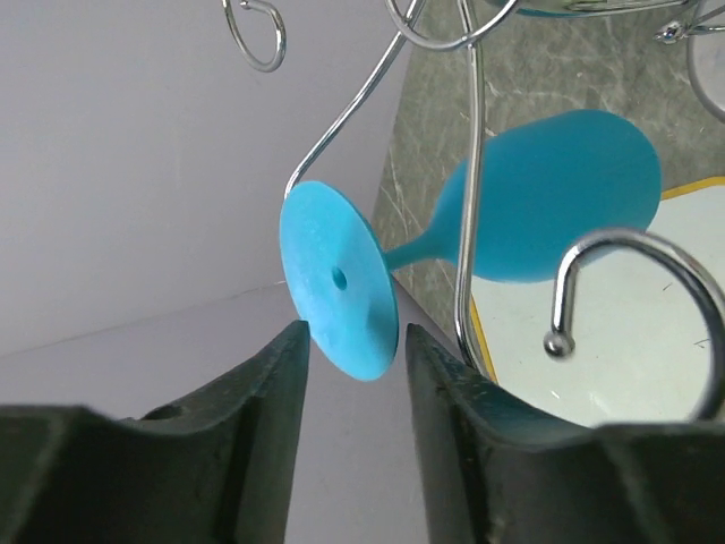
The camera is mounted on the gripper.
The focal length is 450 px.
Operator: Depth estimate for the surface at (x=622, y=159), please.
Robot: 18.3 centimeters
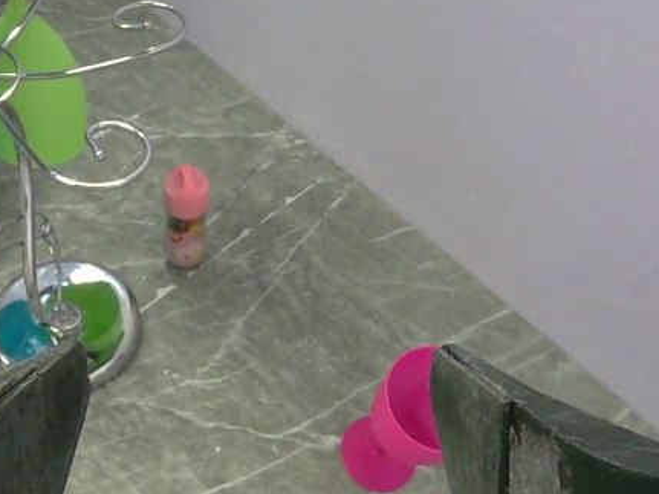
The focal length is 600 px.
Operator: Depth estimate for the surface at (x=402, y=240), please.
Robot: 73.2 centimeters
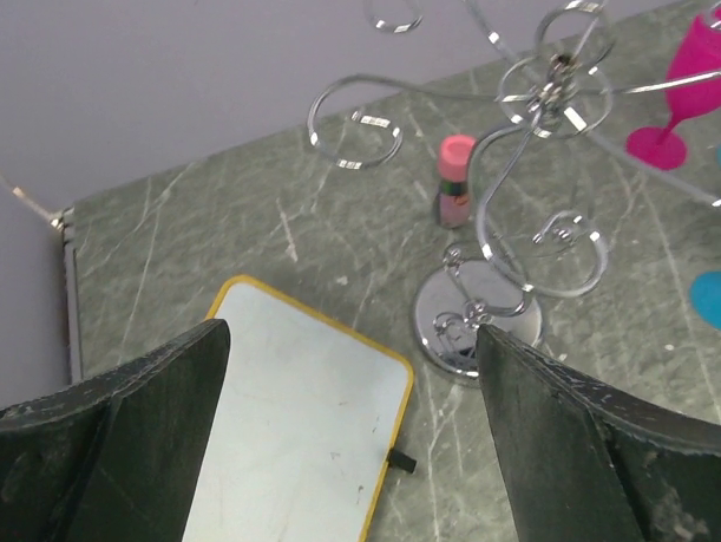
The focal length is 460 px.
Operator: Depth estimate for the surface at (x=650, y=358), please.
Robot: 48.4 centimeters
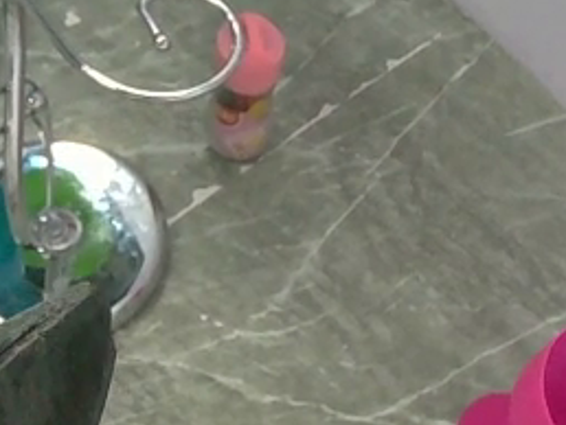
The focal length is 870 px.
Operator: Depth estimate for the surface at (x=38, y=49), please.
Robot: 66.7 centimeters
